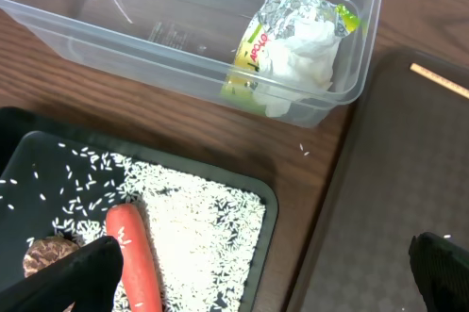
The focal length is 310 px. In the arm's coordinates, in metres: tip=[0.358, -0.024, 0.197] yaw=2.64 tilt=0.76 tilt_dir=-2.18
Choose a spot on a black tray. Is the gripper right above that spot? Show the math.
Black tray: pixel (16, 137)
Spot straight below the gripper: (243, 242)
Gap right in the picture ≈ -0.220 m
Gap up in the picture ≈ 0.093 m
Picture right, in the arm's axes = (cos(yaw), sin(yaw)) = (cos(2.64), sin(2.64)) = (-0.877, 0.481)
Picture up, in the arm's axes = (-sin(yaw), cos(yaw)) = (-0.481, -0.877)
Move = gap right · picture right + gap up · picture up = -0.220 · (-0.877, 0.481) + 0.093 · (-0.481, -0.877) = (0.148, -0.187) m
New position = tip + move = (0.358, -0.024) + (0.148, -0.187) = (0.506, -0.211) m
Distance to move = √(0.148² + (-0.187)²) = 0.238 m
Lined up (within 0.02 m)? 0.238 ≥ 0.02, so no
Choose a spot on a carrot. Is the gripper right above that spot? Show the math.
Carrot: pixel (125, 228)
Spot straight below the gripper: (243, 242)
Gap right in the picture ≈ -0.099 m
Gap up in the picture ≈ 0.010 m
Picture right, in the arm's axes = (cos(yaw), sin(yaw)) = (cos(2.64), sin(2.64)) = (-0.877, 0.481)
Picture up, in the arm's axes = (-sin(yaw), cos(yaw)) = (-0.481, -0.877)
Move = gap right · picture right + gap up · picture up = -0.099 · (-0.877, 0.481) + 0.010 · (-0.481, -0.877) = (0.082, -0.056) m
New position = tip + move = (0.358, -0.024) + (0.082, -0.056) = (0.440, -0.080) m
Distance to move = √(0.082² + (-0.056)²) = 0.099 m
Lined up (within 0.02 m)? 0.099 ≥ 0.02, so no
